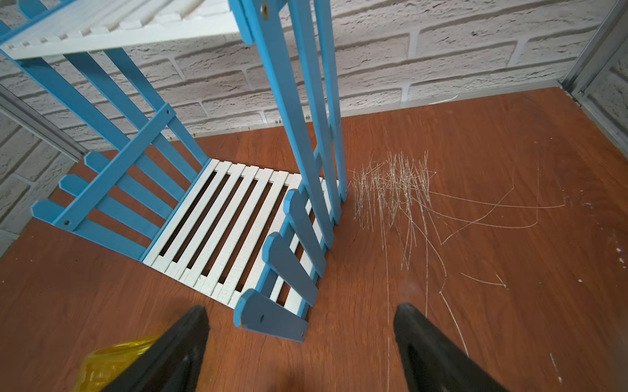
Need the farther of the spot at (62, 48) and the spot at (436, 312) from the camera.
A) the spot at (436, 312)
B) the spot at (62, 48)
A) the spot at (436, 312)
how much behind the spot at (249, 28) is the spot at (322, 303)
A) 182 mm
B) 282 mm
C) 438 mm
A) 182 mm
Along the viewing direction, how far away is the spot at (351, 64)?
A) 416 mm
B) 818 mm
A) 416 mm
